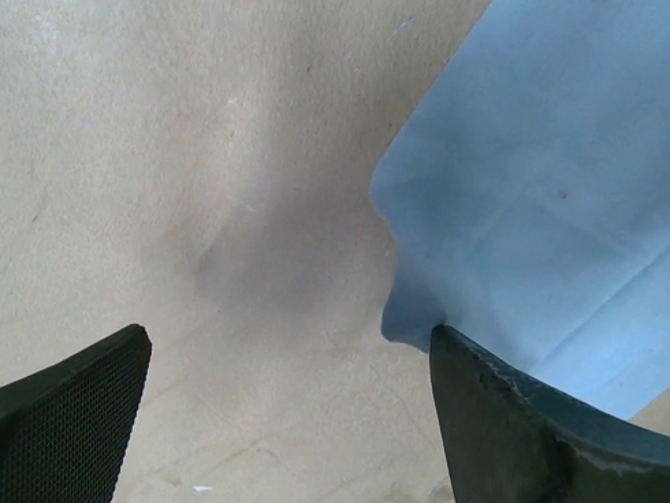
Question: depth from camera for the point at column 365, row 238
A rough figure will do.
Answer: 16 cm

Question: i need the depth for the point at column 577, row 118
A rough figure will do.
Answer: 14 cm

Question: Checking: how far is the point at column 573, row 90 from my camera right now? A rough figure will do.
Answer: 14 cm

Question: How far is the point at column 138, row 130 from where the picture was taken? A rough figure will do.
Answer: 14 cm

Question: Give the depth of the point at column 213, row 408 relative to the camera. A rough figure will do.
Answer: 20 cm

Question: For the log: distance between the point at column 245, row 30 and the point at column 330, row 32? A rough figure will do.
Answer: 2 cm

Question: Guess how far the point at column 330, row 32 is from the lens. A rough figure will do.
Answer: 13 cm

